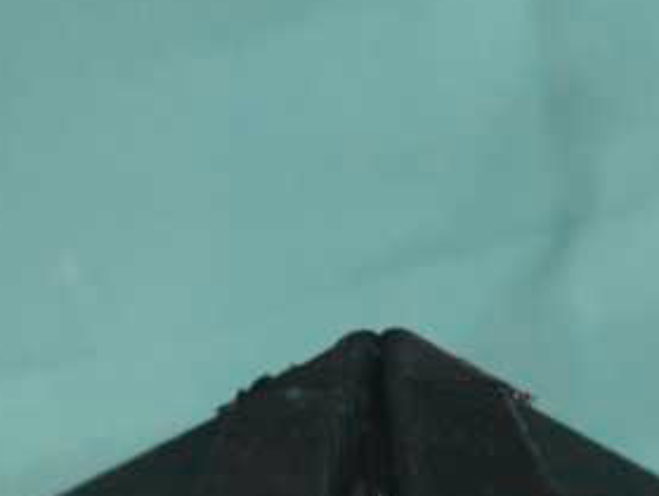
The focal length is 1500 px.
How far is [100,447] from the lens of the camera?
0.422 metres

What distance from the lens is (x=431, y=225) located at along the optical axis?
41.5 cm

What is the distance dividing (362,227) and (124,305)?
68mm

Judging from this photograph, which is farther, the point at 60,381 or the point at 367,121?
the point at 367,121

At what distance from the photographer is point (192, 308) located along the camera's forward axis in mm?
409

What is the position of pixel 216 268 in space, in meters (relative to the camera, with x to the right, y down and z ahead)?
(-0.030, 0.005, 0.406)

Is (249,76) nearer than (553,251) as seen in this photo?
Yes

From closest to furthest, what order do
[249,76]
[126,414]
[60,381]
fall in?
[60,381]
[249,76]
[126,414]

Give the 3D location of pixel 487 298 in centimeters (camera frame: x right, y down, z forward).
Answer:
(4.5, 1.5, 43.0)

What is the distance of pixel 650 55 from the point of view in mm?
409

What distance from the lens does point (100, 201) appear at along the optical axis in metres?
0.390

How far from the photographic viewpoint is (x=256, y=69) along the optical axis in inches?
15.15

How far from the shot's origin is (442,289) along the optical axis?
1.393ft

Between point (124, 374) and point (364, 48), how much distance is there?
0.362 ft

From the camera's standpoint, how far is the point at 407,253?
1.369 ft

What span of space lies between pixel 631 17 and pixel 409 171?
72mm

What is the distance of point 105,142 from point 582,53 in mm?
128

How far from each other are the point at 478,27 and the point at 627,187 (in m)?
0.068

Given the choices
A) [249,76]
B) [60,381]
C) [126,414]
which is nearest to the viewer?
[60,381]

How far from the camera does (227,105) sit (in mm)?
387

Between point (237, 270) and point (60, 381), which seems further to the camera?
point (237, 270)

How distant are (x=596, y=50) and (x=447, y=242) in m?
0.066

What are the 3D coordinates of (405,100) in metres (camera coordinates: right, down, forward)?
(0.020, -0.039, 0.398)
